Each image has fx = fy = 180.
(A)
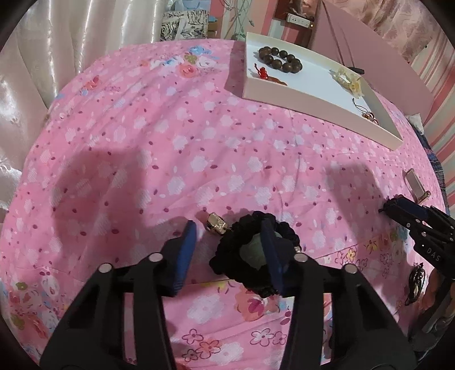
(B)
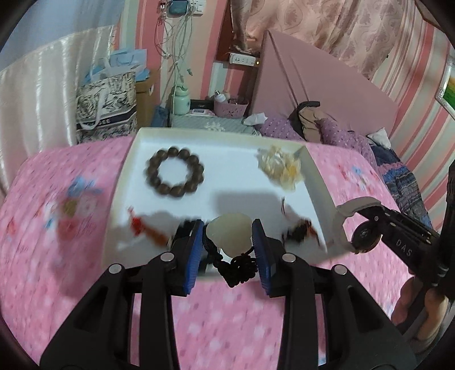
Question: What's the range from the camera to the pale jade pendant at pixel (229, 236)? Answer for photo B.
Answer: 11.8 cm

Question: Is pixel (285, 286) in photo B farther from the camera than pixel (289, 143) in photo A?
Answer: No

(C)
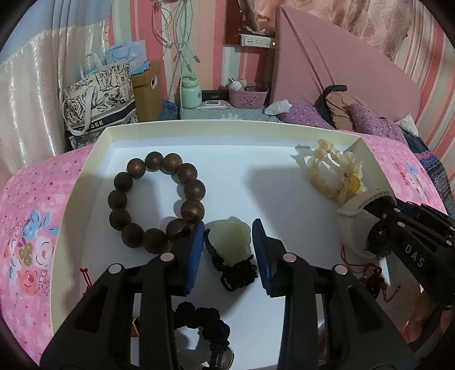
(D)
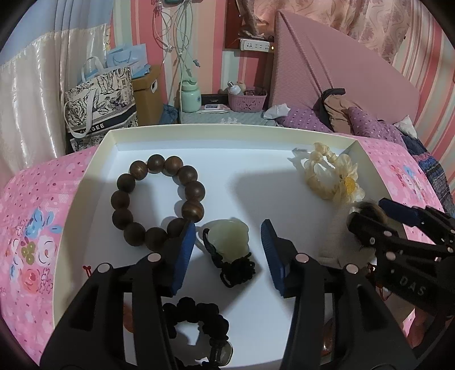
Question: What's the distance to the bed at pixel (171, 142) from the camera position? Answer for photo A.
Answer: 15.9 cm

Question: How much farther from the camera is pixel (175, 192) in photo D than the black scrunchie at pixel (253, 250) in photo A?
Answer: 4.8 cm

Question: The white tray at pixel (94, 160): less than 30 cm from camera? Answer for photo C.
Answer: Yes

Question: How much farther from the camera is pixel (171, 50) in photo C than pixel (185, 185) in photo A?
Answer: 48.5 cm

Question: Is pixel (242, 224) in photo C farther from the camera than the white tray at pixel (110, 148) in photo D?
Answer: No

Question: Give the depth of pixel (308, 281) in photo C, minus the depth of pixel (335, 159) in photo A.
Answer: -12.7 cm

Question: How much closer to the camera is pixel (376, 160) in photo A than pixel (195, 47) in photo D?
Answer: 44.1 cm

